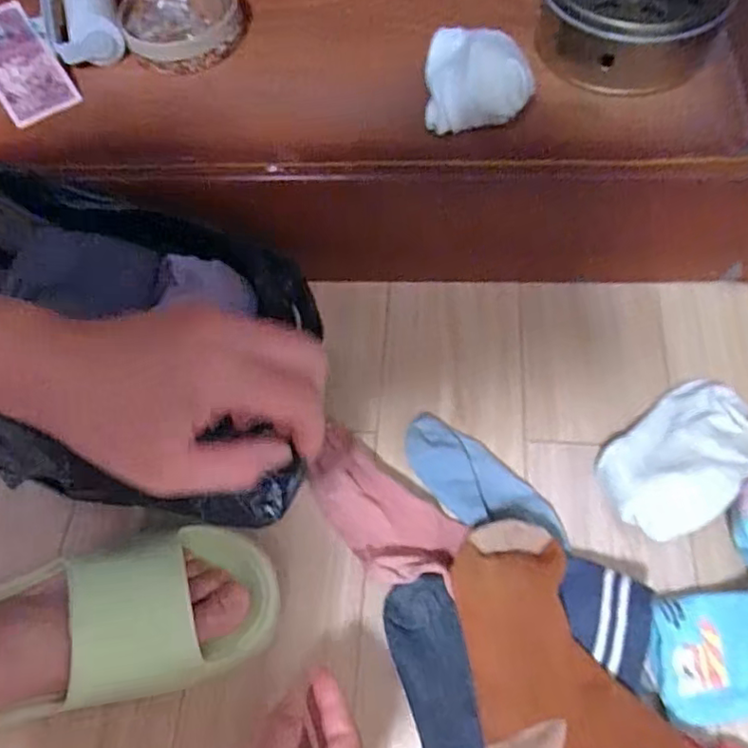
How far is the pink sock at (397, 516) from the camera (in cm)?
46.4
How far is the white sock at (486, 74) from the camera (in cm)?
46.5
